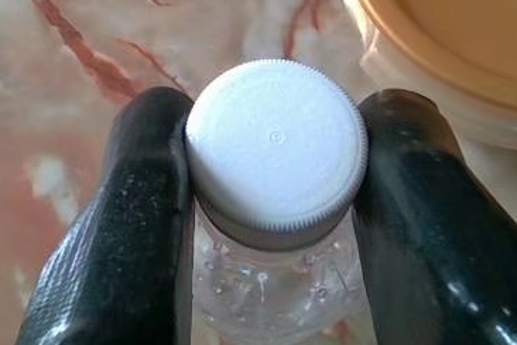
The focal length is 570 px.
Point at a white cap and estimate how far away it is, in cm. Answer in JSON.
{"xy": [276, 135], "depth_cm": 8.7}
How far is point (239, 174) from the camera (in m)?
0.084
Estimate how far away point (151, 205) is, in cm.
6.6
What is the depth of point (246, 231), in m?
0.082
